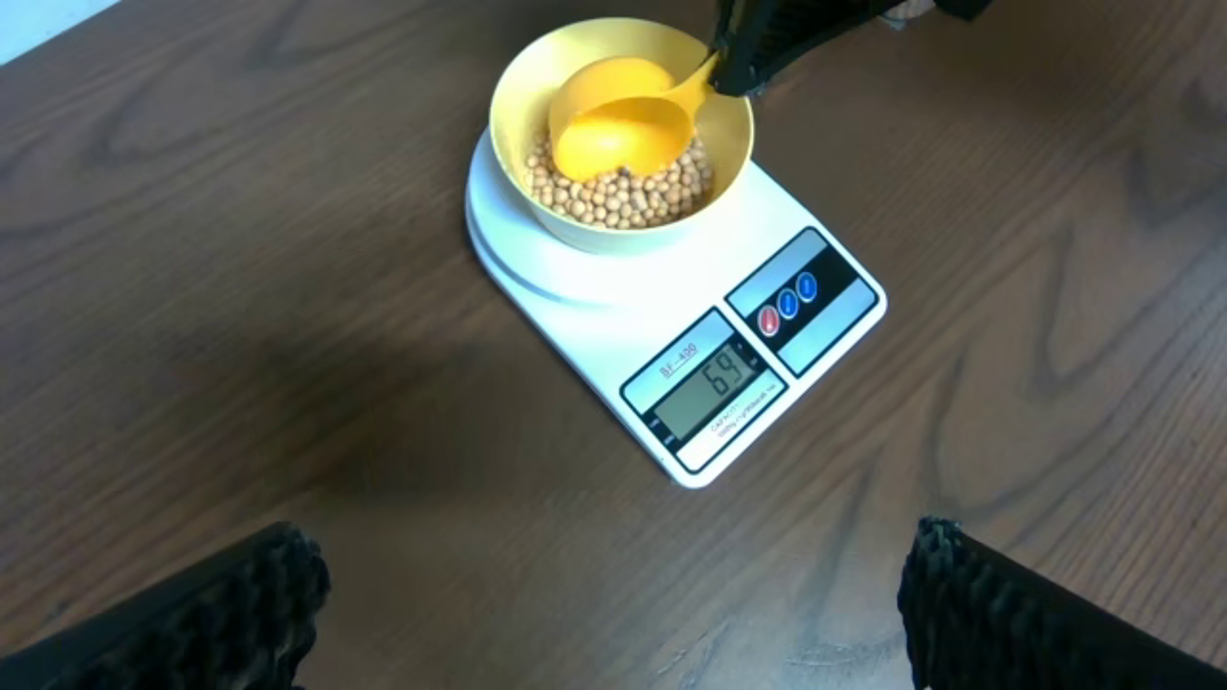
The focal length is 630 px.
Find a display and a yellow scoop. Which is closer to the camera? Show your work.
Display: at (717, 380), depth ≈ 30.5 cm
Yellow scoop: at (620, 108), depth ≈ 25.9 cm
Comparison: 25.9 < 30.5
Closer: yellow scoop
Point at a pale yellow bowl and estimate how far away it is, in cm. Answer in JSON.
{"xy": [595, 39], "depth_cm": 30.2}
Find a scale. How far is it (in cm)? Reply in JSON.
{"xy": [700, 328], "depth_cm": 31.0}
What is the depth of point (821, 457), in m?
0.311
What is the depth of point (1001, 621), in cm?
7.4
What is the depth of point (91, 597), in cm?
27.7
